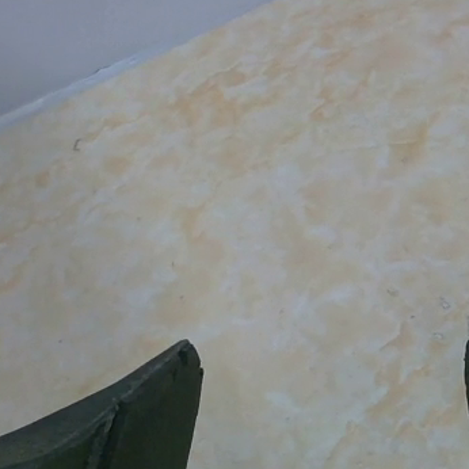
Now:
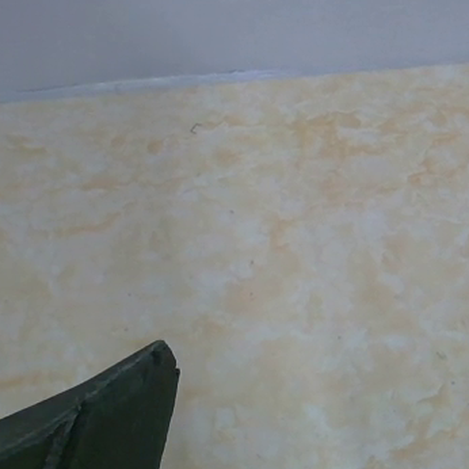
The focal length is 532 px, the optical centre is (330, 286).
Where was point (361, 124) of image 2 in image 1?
[245, 76]
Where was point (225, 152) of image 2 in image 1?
[115, 158]
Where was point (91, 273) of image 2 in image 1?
[16, 333]
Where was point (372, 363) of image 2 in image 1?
[323, 326]
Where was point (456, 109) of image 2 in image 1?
[340, 23]
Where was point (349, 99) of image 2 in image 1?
[226, 55]
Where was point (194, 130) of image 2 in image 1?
[77, 147]
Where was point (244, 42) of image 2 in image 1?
[94, 35]
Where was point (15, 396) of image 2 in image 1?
out of view
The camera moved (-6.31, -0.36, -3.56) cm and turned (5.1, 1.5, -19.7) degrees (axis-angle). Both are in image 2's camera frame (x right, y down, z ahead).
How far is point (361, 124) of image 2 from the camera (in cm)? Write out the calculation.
Same point in image 1: (245, 76)
Lens distortion: small
Corrected for the turn = (245, 76) rotated by (-5.1, -1.5, 19.7) degrees = (300, 110)
Shift in x = 300 - 361 = -61 px
Pixels from centre = 300 - 330 = -30 px
Depth = (focal length * move right - pixels from centre * move ahead) / shift = (532 * (-6.31) - (-30) * (-3.56)) / (-61) = (-3356.92 - 106.8) / (-61) = -3463.72 / (-61) = 56.8 cm
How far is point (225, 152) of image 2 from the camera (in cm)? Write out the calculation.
Same point in image 1: (115, 158)
Lens distortion: small
Corrected for the turn = (115, 158) rotated by (-5.1, -1.5, 19.7) degrees = (151, 139)
Shift in x = 151 - 225 = -74 px
Pixels from centre = 151 - 330 = -179 px
Depth = (focal length * move right - pixels from centre * move ahead) / shift = (532 * (-6.31) - (-179) * (-3.56)) / (-74) = (-3356.92 - 637.24) / (-74) = -3994.16 / (-74) = 54.0 cm
